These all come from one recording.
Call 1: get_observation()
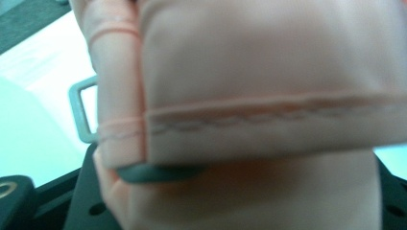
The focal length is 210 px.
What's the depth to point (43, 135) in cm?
25.7
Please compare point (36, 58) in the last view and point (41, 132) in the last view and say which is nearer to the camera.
point (41, 132) in the last view
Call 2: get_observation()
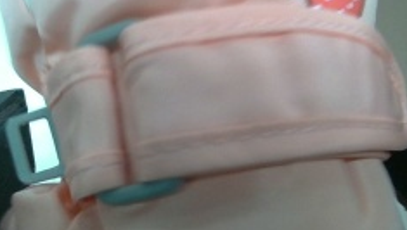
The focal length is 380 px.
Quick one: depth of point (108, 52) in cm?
6.0
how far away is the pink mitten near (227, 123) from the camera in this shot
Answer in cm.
5.6
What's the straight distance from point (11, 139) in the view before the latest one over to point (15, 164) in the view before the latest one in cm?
3.4
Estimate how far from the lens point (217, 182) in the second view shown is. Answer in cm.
5.6
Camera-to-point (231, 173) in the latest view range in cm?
5.7
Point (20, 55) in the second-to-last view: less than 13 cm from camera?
No.
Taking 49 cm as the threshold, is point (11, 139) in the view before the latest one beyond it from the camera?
No.
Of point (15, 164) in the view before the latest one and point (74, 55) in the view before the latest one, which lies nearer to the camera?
point (15, 164) in the view before the latest one
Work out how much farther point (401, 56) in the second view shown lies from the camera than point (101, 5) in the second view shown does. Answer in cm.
10.2
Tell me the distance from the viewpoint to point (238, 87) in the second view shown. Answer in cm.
5.7
